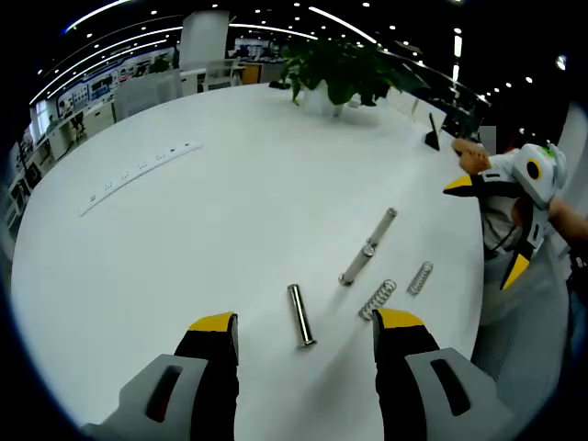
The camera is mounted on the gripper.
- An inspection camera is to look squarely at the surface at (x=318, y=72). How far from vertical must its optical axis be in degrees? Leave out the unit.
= 76
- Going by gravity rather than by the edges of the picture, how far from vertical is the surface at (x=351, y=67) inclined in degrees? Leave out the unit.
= 5
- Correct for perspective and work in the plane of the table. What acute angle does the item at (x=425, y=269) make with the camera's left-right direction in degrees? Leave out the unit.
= 40
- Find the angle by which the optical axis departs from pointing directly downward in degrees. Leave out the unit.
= 42
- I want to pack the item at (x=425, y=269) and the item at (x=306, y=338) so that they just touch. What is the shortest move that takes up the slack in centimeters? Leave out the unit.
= 12.4
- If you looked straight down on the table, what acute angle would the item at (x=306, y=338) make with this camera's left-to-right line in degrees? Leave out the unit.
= 76
